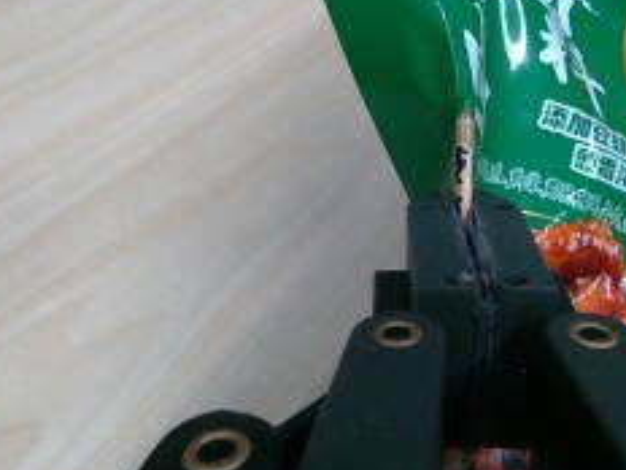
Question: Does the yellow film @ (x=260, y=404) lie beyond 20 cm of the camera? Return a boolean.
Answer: No yellow film in view, so I can't say.

Question: Where in the image do you see the bag, and how far from the camera (in centimeters)?
Answer: (x=592, y=55), 14 cm

Question: Tell me the distance from the viewpoint to the spot at (x=546, y=225). Measure in centimeters. Round it.
Answer: 13 cm

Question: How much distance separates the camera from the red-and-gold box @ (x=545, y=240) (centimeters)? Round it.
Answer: I can't see the red-and-gold box here.

Question: please estimate depth for the spot at (x=93, y=79)
Measure in centimeters. Round it.
Answer: 25 cm

